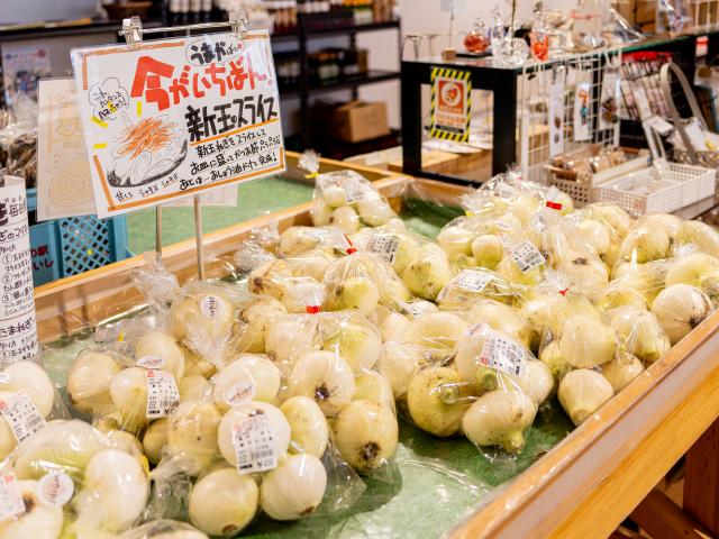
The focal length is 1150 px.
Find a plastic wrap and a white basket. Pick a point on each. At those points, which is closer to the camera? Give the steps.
Plastic wrap: at (348, 202), depth ≈ 244.1 cm
White basket: at (597, 180), depth ≈ 272.2 cm
Comparison: 244.1 < 272.2
Answer: plastic wrap
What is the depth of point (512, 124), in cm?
265.8
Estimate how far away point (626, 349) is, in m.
1.88
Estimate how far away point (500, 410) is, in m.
1.75
